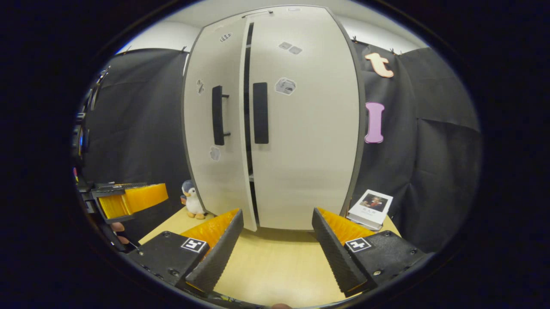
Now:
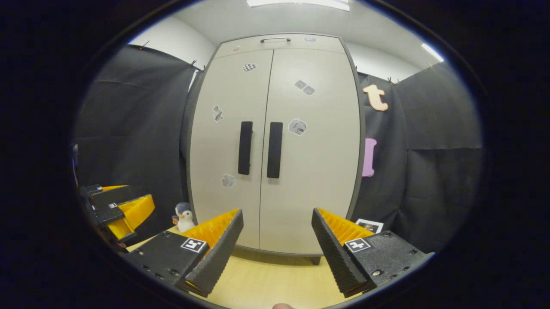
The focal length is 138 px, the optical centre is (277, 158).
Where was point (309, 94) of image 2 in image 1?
[295, 54]
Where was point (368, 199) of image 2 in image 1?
[377, 168]
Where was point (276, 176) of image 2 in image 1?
[266, 141]
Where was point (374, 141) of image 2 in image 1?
[381, 106]
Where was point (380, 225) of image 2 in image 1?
[389, 198]
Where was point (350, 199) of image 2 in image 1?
[353, 167]
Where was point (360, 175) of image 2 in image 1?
[362, 140]
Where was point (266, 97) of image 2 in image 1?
[248, 61]
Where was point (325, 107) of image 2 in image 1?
[314, 64]
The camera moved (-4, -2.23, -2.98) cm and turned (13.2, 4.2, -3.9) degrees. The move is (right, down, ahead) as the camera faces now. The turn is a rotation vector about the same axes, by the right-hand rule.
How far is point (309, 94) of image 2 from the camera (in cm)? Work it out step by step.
Match in image 1: (295, 54)
Lens distortion: too large to triangulate
Estimated depth ~ 29.0 cm
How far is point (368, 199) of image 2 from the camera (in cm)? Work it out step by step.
Match in image 1: (377, 168)
Lens distortion: too large to triangulate
Estimated depth ~ 75.9 cm
